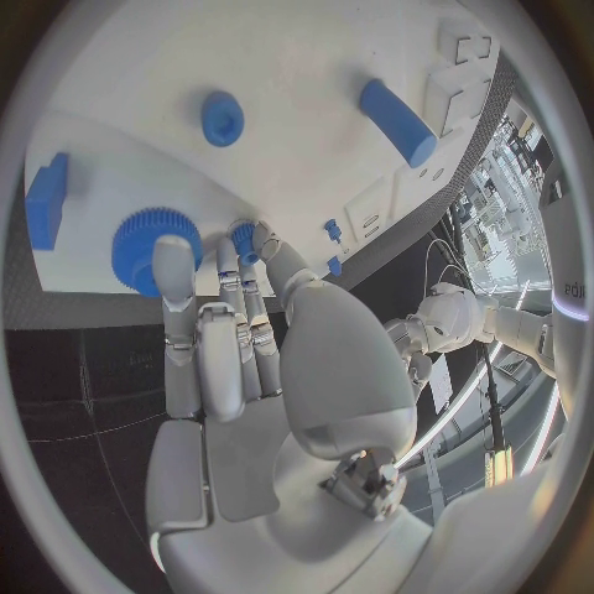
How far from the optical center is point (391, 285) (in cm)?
68.2

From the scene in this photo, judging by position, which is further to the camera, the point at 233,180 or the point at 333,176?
the point at 333,176

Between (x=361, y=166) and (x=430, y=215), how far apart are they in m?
0.41

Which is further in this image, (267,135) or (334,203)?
(334,203)

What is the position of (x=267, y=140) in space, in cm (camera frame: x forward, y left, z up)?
(7.2, 1.2, 6.5)

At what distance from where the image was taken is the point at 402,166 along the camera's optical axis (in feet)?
0.43

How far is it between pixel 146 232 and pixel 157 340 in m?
0.67

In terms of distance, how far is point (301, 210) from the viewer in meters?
0.14

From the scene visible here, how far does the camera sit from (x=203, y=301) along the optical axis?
0.598ft

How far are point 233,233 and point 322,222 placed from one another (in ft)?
0.31

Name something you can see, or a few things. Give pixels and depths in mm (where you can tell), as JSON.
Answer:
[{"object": "blue gear", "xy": [135, 248]}, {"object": "round knob", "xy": [223, 118], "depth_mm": 37}, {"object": "block", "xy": [48, 202]}, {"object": "cylinder", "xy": [399, 121]}]

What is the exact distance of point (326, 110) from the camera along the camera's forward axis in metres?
0.07

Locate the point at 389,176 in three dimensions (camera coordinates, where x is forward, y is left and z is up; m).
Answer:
(0.142, -0.104, 0.102)

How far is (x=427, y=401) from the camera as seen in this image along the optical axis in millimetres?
829

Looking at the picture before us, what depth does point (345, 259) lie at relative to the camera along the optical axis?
0.32 metres

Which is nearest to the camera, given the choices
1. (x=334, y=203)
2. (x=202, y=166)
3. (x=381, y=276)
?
(x=202, y=166)

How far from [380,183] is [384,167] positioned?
1.6 centimetres

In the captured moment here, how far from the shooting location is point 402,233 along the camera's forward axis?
358 millimetres
